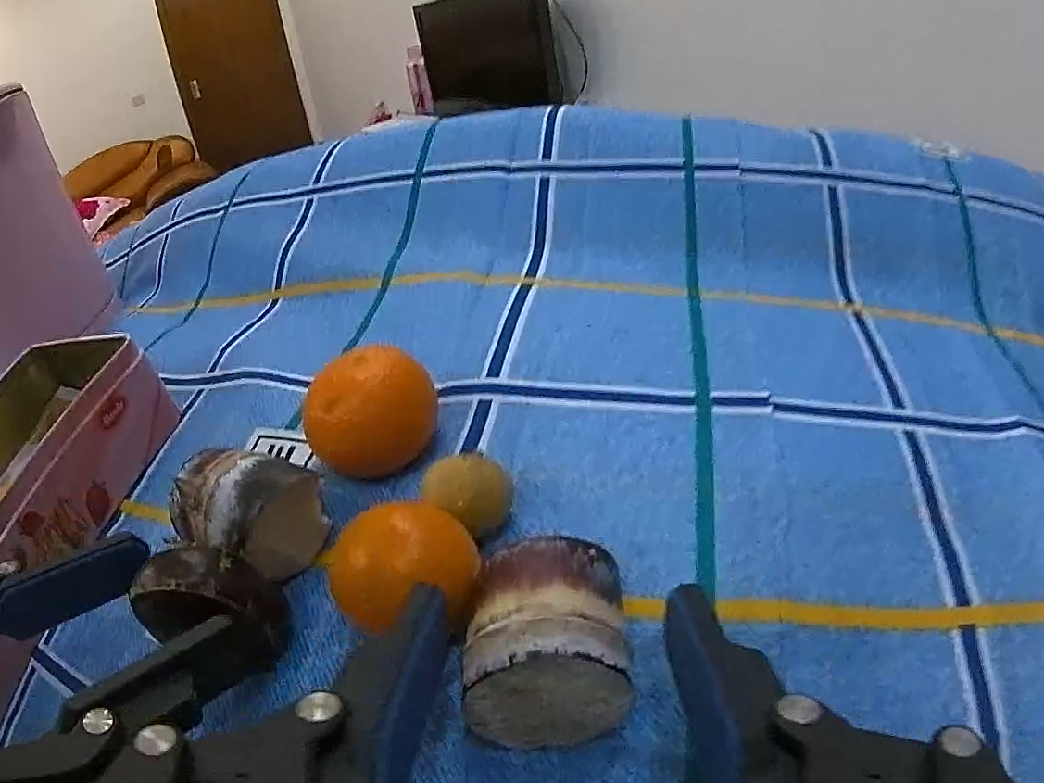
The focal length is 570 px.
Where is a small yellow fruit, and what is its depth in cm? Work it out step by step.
Position in the image: (466, 485)
Endpoints: (434, 463), (507, 516)
Span in pixels = √((507 - 434)² + (516 - 463)²) = 90 px
Real span ≈ 2.5 cm
Distance = focal length · real span / span in pixels = 570 · 2.5 / 90 = 15.8 cm
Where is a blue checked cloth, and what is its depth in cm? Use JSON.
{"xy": [760, 363], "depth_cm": 20.6}
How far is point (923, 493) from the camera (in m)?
0.153
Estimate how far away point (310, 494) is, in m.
0.159
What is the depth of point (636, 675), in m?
0.131
